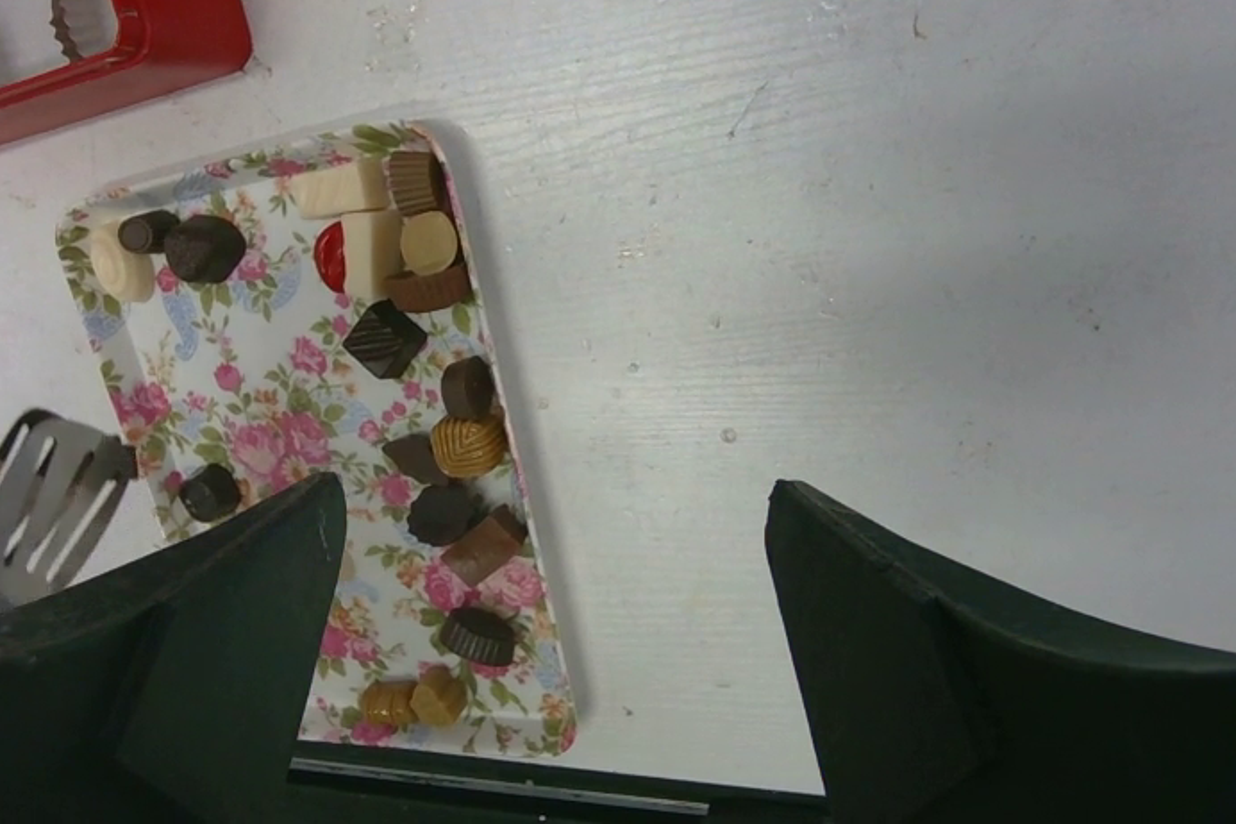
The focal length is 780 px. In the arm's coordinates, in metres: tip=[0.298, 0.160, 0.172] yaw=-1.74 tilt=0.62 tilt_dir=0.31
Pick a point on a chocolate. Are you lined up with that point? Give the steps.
Chocolate: pixel (383, 342)
Going straight down, the gripper lands at: (695, 308)
Offset right in the picture ≈ -0.127 m
Offset up in the picture ≈ -0.019 m
Picture right, in the arm's axes = (cos(yaw), sin(yaw)) = (cos(-1.74), sin(-1.74)) = (-0.168, -0.986)
Picture up, in the arm's axes = (-sin(yaw), cos(yaw)) = (0.986, -0.168)
Move = offset right * picture right + offset up * picture up = -0.127 * (-0.168, -0.986) + (-0.019) * (0.986, -0.168) = (0.003, 0.128) m
Goal = tip + move = (0.298, 0.160) + (0.003, 0.128) = (0.301, 0.288) m
Distance to move = sqrt(0.003^2 + 0.128^2) = 0.128 m
Lined up (within 0.02 m)? 0.128 >= 0.02, so no
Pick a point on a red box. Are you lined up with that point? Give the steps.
Red box: pixel (183, 45)
Going straight down, the gripper lands at: (695, 308)
Offset right in the picture ≈ -0.189 m
Offset up in the picture ≈ 0.096 m
Picture right, in the arm's axes = (cos(yaw), sin(yaw)) = (cos(-1.74), sin(-1.74)) = (-0.168, -0.986)
Picture up, in the arm's axes = (-sin(yaw), cos(yaw)) = (0.986, -0.168)
Move = offset right * picture right + offset up * picture up = -0.189 * (-0.168, -0.986) + 0.096 * (0.986, -0.168) = (0.126, 0.170) m
Goal = tip + move = (0.298, 0.160) + (0.126, 0.170) = (0.424, 0.330) m
Distance to move = sqrt(0.126^2 + 0.170^2) = 0.212 m
Lined up (within 0.02 m)? 0.212 >= 0.02, so no
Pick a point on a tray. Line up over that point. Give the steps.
Tray: pixel (242, 390)
Going straight down, the gripper lands at: (695, 308)
Offset right in the picture ≈ -0.216 m
Offset up in the picture ≈ -0.053 m
Picture right, in the arm's axes = (cos(yaw), sin(yaw)) = (cos(-1.74), sin(-1.74)) = (-0.168, -0.986)
Picture up, in the arm's axes = (-sin(yaw), cos(yaw)) = (0.986, -0.168)
Move = offset right * picture right + offset up * picture up = -0.216 * (-0.168, -0.986) + (-0.053) * (0.986, -0.168) = (-0.016, 0.222) m
Goal = tip + move = (0.298, 0.160) + (-0.016, 0.222) = (0.282, 0.382) m
Distance to move = sqrt((-0.016)^2 + 0.222^2) = 0.223 m
Lined up before moving (within 0.02 m)? 0.223 >= 0.02, so no
